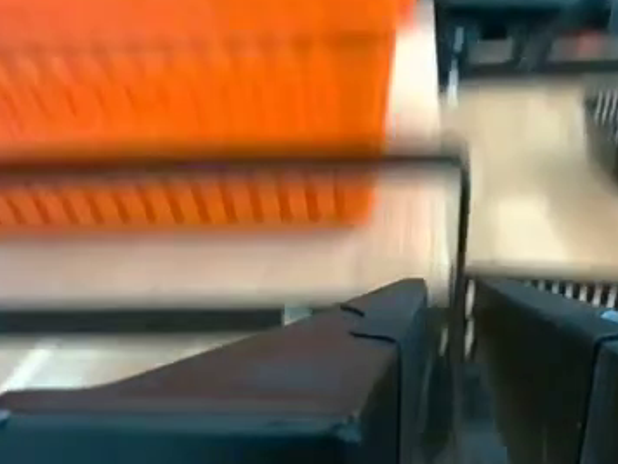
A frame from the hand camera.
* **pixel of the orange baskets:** (138,47)
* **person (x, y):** not in this picture
